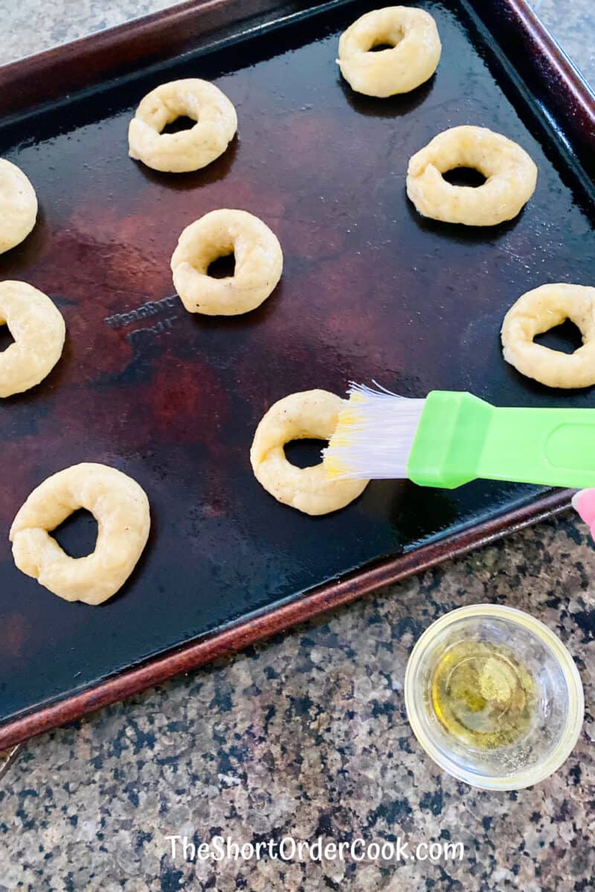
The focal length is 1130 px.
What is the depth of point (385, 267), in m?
0.525
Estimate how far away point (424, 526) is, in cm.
47.5
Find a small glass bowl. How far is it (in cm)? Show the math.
Location: (544, 709)
Opposite edges: (453, 611), (542, 779)
Size in pixels = sqrt((542 - 453)^2 + (779 - 611)^2) = 190 px
Physical size: about 7.4 cm
Depth = focal length * physical size / size in pixels = 1130 * 7.4 / 190 = 44.0 cm
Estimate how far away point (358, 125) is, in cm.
55.6
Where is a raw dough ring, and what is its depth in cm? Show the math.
Location: (111, 532)
Opposite edges: (39, 580), (131, 479)
Size in pixels = sqrt((131 - 39)^2 + (580 - 479)^2) = 137 px
Physical size: about 5.8 cm
Depth = focal length * physical size / size in pixels = 1130 * 5.8 / 137 = 47.8 cm
